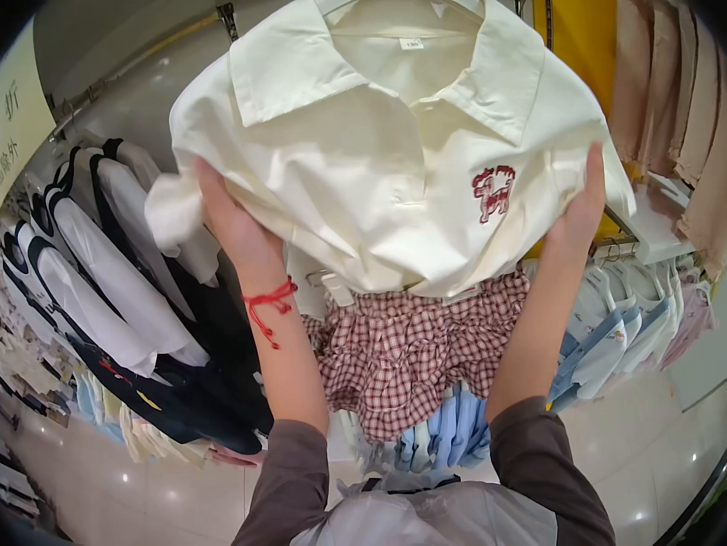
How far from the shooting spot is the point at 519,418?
0.249 m

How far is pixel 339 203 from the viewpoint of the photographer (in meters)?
0.202

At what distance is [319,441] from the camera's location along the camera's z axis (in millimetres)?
276

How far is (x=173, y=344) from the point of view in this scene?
0.283 metres

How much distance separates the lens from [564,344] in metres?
0.571

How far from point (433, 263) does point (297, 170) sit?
127 mm

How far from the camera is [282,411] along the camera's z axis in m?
0.275

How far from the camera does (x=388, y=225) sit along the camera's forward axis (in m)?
0.223

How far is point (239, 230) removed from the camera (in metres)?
0.192

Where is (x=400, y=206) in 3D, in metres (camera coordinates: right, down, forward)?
(0.029, -0.052, 0.215)

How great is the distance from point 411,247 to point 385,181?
2.28 inches

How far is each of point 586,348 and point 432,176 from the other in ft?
2.114

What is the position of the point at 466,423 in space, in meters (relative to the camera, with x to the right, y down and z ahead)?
(0.237, 0.343, 0.546)

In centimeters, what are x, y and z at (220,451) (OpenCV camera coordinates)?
(-53.7, 65.7, 78.7)

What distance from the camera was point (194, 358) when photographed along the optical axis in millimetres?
411
